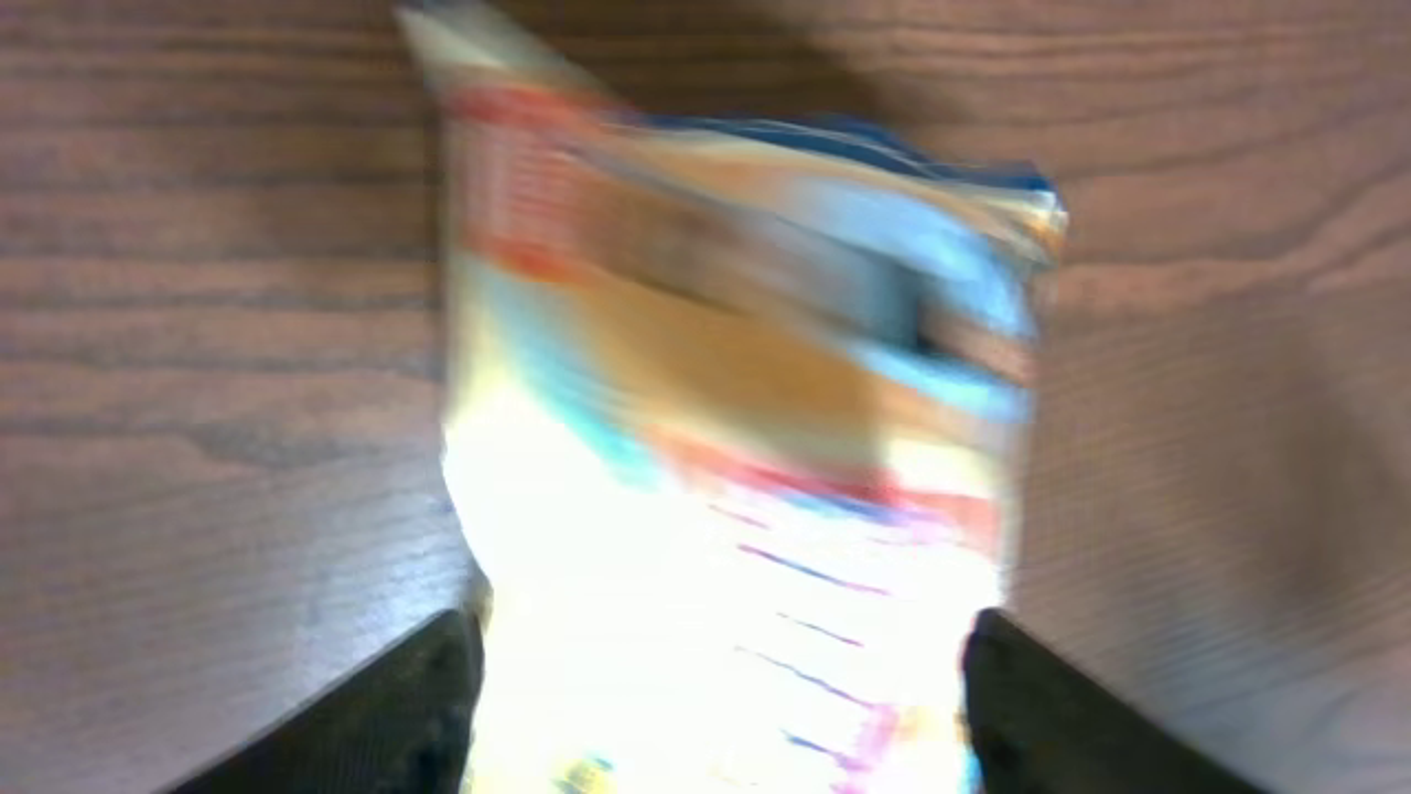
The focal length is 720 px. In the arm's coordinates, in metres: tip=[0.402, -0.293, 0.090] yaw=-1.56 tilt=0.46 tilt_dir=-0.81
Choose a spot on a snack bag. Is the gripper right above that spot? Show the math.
Snack bag: pixel (737, 307)
Where the gripper would land: (636, 554)
Offset right in the picture ~ 0.020 m
Offset up in the picture ~ 0.044 m
Picture right, in the arm's axes = (cos(yaw), sin(yaw)) = (cos(-1.56), sin(-1.56)) = (0.011, -1.000)
Picture up, in the arm's axes = (-sin(yaw), cos(yaw)) = (1.000, 0.011)
Move = offset right * picture right + offset up * picture up = 0.020 * (0.011, -1.000) + 0.044 * (1.000, 0.011) = (0.044, -0.020) m
Goal = tip + move = (0.402, -0.293) + (0.044, -0.020) = (0.446, -0.313) m
Length of the move = sqrt(0.044**2 + (-0.020)**2) = 0.048 m
Lined up (within 0.02 m)? 0.048 >= 0.02, so no
